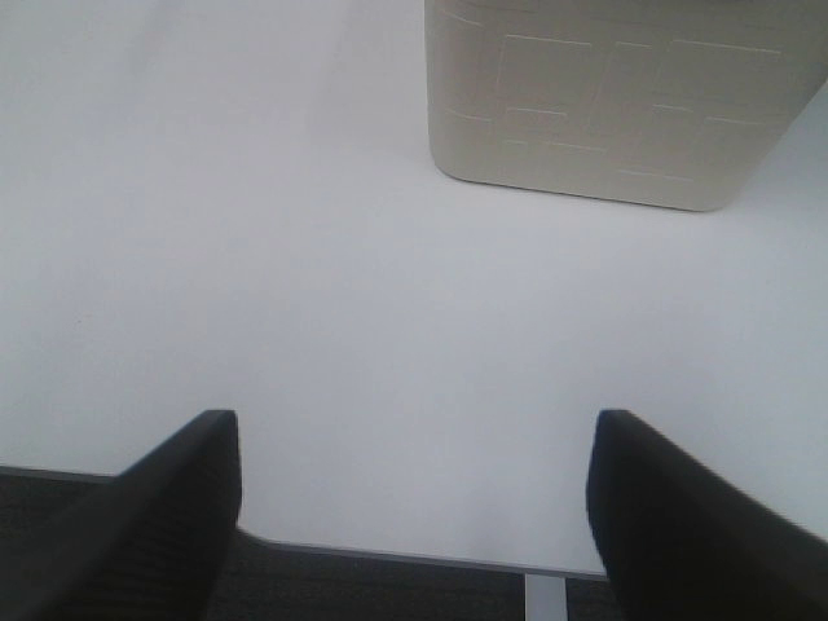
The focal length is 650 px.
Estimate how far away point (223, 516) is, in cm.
11.0
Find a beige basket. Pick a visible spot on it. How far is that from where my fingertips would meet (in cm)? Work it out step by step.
Where the fingertips would meet: at (415, 456), depth: about 12.0 cm
Beige basket: at (608, 105), depth: about 34.6 cm
Ahead = object depth - fingertip depth = 34.6 - 12.0 = 22.6 cm
Right of the fingertips: about 10.3 cm
Down from the fingertips: about -12.8 cm
Distance = sqrt(ahead^2 + right^2 + down^2) = sqrt(22.6^2 + 10.3^2 + (-12.8)^2) = 27.9 cm
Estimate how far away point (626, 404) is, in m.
0.340
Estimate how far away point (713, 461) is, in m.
0.324
